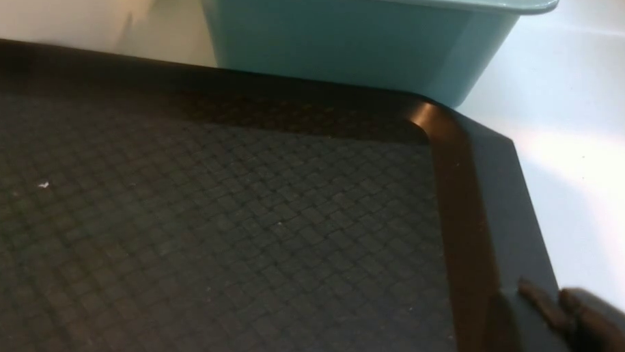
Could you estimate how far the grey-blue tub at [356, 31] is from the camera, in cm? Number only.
36.9

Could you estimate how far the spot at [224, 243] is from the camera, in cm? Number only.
30.6

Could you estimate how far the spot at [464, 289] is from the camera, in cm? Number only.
29.0

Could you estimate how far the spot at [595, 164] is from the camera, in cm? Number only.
38.7

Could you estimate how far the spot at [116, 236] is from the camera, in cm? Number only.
30.3

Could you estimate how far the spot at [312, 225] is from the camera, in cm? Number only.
32.0

